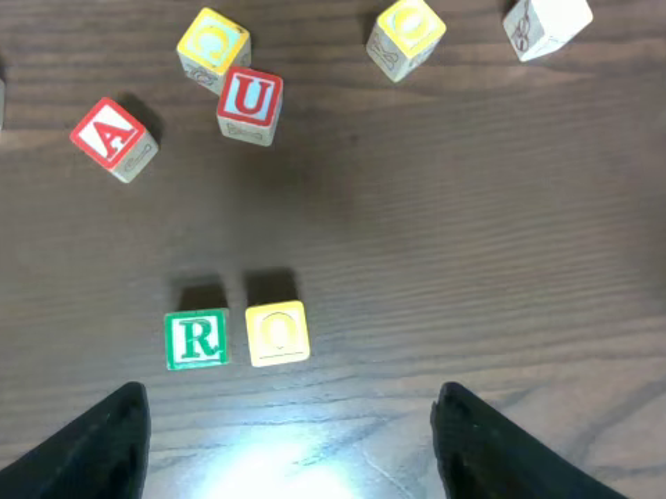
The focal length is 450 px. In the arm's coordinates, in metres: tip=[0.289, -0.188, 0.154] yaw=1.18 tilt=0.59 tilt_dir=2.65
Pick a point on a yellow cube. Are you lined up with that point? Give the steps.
Yellow cube: at (276, 320)
Spot straight below the gripper: (267, 352)
Error right in the picture: about 0.005 m
Error up in the picture: about 0.015 m
Picture right, in the arm's axes = (cos(yaw), sin(yaw)) = (cos(1.18), sin(1.18)) = (0.381, 0.925)
Picture up, in the arm's axes = (-sin(yaw), cos(yaw)) = (-0.925, 0.381)
Move = error right * picture right + error up * picture up = 0.005 * (0.381, 0.925) + 0.015 * (-0.925, 0.381) = (-0.012, 0.010) m
Target = tip + move = (0.289, -0.188) + (-0.012, 0.010) = (0.277, -0.178) m
Length of the move = sqrt((-0.012)^2 + 0.010^2) = 0.016 m
Lined up (within 0.02 m)? 0.016 < 0.02, so yes
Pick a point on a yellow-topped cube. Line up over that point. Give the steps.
Yellow-topped cube: at (410, 28)
Spot straight below the gripper: (267, 352)
Error right in the picture: about 0.075 m
Error up in the picture: about 0.175 m
Picture right, in the arm's axes = (cos(yaw), sin(yaw)) = (cos(1.18), sin(1.18)) = (0.381, 0.925)
Picture up, in the arm's axes = (-sin(yaw), cos(yaw)) = (-0.925, 0.381)
Move = error right * picture right + error up * picture up = 0.075 * (0.381, 0.925) + 0.175 * (-0.925, 0.381) = (-0.133, 0.136) m
Target = tip + move = (0.289, -0.188) + (-0.133, 0.136) = (0.156, -0.052) m
Length of the move = sqrt((-0.133)^2 + 0.136^2) = 0.190 m
Lined up before moving (within 0.02 m)? 0.190 >= 0.02, so no
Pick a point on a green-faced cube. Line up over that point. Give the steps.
Green-faced cube: at (193, 327)
Spot straight below the gripper: (267, 352)
Error right in the picture: about -0.037 m
Error up in the picture: about 0.012 m
Picture right, in the arm's axes = (cos(yaw), sin(yaw)) = (cos(1.18), sin(1.18)) = (0.381, 0.925)
Picture up, in the arm's axes = (-sin(yaw), cos(yaw)) = (-0.925, 0.381)
Move = error right * picture right + error up * picture up = -0.037 * (0.381, 0.925) + 0.012 * (-0.925, 0.381) = (-0.025, -0.030) m
Target = tip + move = (0.289, -0.188) + (-0.025, -0.030) = (0.264, -0.218) m
Length of the move = sqrt((-0.025)^2 + (-0.030)^2) = 0.039 m
Lined up before moving (within 0.02 m)? 0.039 >= 0.02, so no
